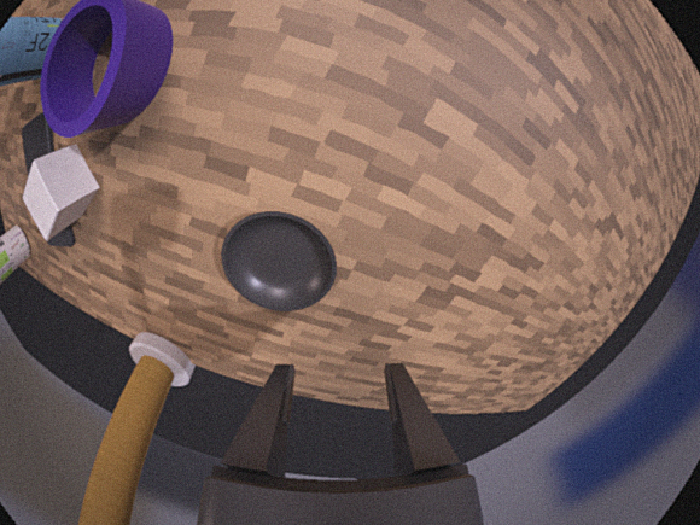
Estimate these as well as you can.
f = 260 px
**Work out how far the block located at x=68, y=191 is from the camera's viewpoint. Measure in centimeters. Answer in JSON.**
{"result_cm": 10.2}

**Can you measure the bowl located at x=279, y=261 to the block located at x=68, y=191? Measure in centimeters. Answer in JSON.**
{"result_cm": 18.8}

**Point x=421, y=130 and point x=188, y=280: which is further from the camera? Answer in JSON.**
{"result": "point x=188, y=280"}

